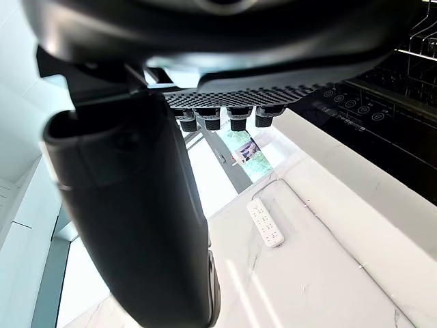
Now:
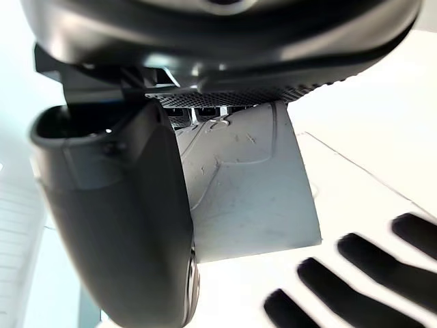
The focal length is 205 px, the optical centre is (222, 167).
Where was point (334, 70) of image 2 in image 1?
on the gripper
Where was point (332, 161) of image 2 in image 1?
[300, 214]
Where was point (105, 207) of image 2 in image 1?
on the gripper
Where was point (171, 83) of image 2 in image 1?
on the gripper
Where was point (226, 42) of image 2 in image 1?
on the gripper
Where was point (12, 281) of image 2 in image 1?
out of view
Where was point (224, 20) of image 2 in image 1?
on the gripper
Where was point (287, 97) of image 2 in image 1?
on the gripper
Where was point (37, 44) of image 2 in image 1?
on the gripper
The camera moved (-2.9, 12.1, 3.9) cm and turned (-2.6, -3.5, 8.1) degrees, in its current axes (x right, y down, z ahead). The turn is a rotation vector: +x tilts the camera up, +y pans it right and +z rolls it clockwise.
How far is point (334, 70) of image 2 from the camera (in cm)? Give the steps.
In image 1: it moves with the camera, so can't triangulate
Depth ≈ 5.3 cm
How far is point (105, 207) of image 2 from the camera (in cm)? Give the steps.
In image 1: it moves with the camera, so can't triangulate
Depth ≈ 4.4 cm
